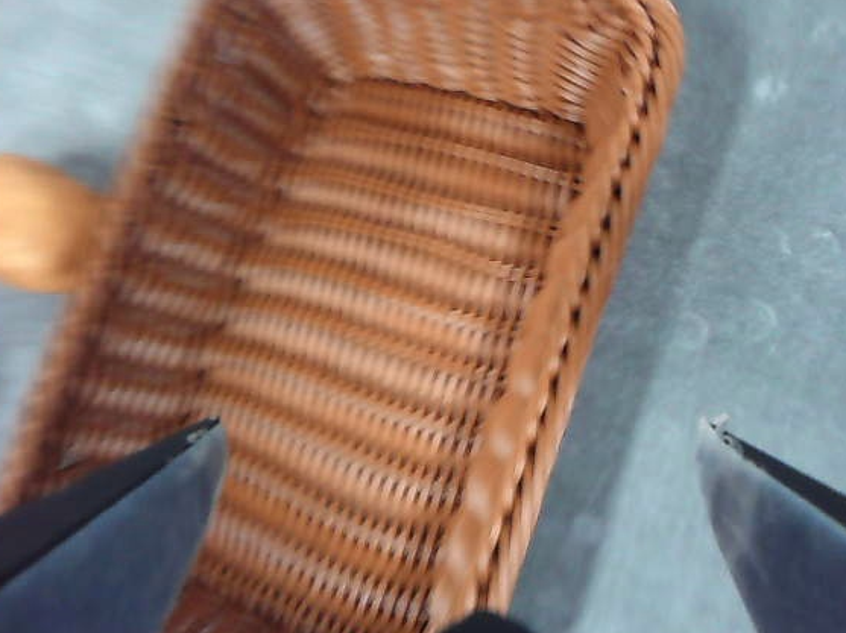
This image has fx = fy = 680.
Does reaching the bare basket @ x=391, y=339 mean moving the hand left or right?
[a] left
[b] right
[a] left
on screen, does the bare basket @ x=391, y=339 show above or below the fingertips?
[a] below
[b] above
[b] above
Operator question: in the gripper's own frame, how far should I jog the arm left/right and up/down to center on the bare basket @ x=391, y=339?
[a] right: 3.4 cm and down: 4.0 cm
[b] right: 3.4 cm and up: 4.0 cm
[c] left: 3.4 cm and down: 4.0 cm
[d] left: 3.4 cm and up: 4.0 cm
[c] left: 3.4 cm and down: 4.0 cm
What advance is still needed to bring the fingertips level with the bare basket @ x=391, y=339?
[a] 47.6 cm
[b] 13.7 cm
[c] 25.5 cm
[b] 13.7 cm
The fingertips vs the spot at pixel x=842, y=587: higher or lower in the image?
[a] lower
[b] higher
[b] higher
